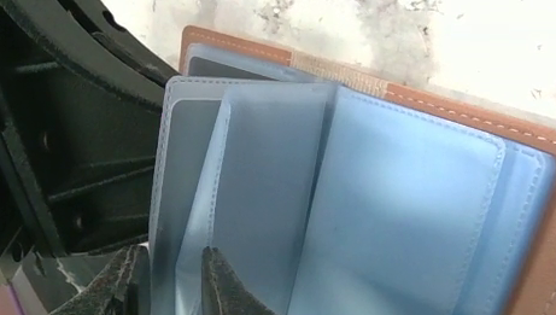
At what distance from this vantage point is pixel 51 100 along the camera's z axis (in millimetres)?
144

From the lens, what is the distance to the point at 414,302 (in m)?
0.143

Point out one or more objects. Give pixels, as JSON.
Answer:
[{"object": "clear sleeve", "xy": [259, 176]}]

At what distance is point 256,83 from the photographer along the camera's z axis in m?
0.142

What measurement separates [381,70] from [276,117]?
3.5 cm

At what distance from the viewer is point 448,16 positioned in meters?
0.143

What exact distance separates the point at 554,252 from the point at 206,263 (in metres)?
0.077

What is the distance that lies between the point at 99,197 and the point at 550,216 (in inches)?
4.84

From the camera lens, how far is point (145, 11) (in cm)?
25.3

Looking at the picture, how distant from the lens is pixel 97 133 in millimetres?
151

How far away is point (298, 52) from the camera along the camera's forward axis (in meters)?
0.181

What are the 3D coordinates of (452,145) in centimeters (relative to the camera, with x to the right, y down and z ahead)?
(4.1, -0.3, 13.3)

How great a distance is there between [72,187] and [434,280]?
0.104m

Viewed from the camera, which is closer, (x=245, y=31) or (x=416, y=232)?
(x=416, y=232)

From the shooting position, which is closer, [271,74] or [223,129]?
[223,129]

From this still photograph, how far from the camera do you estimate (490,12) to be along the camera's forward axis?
136mm

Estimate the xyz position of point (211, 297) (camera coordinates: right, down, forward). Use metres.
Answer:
(-0.013, 0.028, 0.102)

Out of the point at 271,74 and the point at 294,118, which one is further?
the point at 271,74
